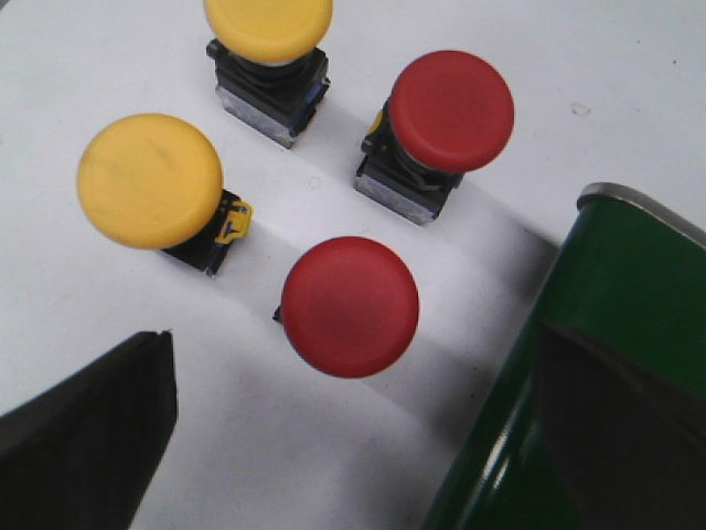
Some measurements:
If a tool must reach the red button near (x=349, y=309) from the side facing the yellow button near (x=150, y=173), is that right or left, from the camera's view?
Left

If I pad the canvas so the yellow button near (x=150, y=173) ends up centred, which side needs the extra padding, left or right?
Left

